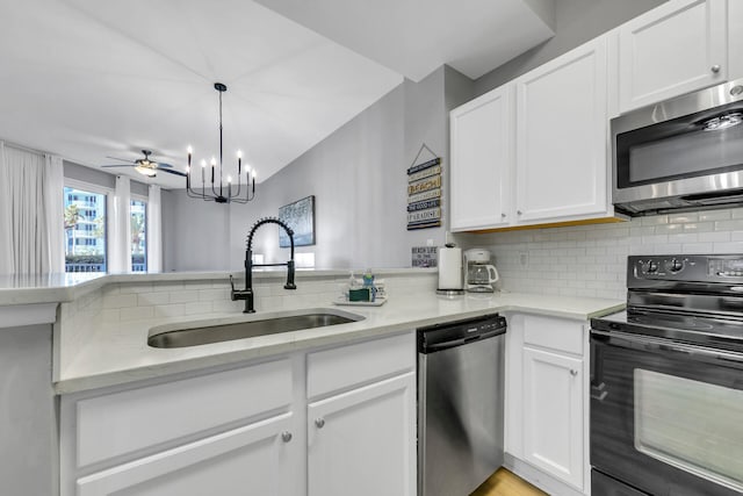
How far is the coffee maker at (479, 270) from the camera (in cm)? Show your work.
Edges: (481, 248), (481, 292)
True size ≈ 30.5 cm
Apparent size = 292 - 248 = 44 px
Focal length ≈ 300 px
Distance = focal length · true size / apparent size = 300 · 30.5 / 44 = 208.0 cm
